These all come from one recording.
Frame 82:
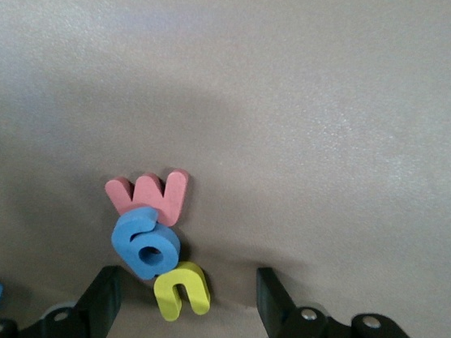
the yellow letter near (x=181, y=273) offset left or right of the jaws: 0.2 centimetres to the left
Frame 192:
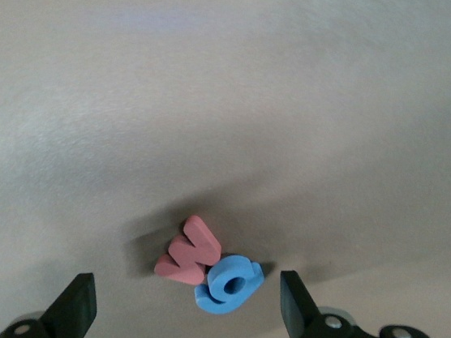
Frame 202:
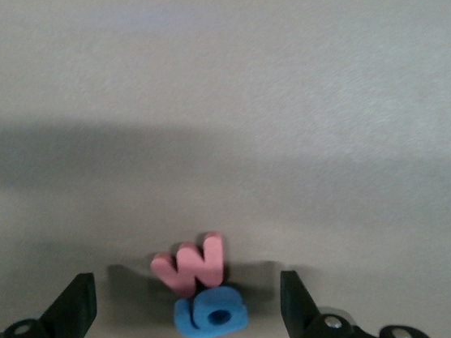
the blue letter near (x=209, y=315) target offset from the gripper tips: 1.1 centimetres to the right, 1.4 centimetres down, 1.4 centimetres back
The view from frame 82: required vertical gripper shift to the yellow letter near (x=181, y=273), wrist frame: 1.2 centimetres up
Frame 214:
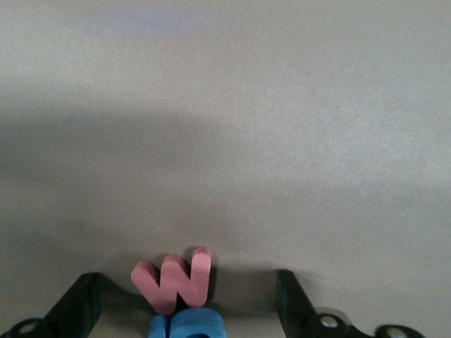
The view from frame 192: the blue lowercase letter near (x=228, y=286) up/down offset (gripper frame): 0.3 centimetres down
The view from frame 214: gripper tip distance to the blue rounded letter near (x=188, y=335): 3.0 centimetres
